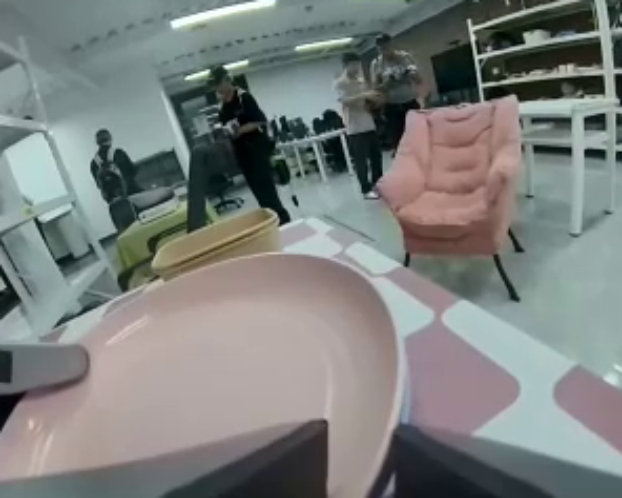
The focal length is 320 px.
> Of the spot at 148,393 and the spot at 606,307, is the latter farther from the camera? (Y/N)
Y
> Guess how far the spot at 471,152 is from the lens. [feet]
4.9
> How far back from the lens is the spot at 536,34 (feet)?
9.6
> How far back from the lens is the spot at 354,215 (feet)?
10.1
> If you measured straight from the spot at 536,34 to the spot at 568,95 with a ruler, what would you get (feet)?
2.9
